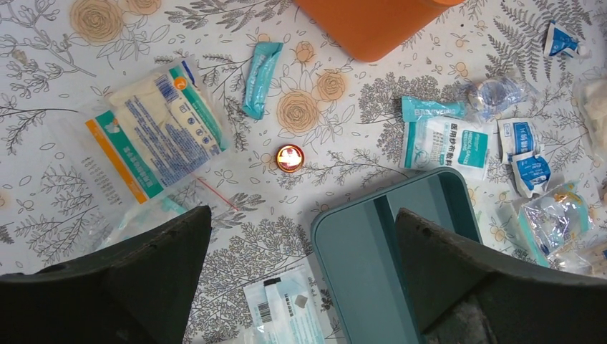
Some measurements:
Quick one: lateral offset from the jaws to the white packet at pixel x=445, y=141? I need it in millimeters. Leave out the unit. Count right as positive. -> +145
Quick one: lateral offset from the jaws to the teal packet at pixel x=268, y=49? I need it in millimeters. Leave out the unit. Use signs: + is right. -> -30
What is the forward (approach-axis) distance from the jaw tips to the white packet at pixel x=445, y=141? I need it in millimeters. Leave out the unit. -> 146
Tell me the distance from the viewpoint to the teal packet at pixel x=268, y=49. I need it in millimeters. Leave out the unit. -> 273
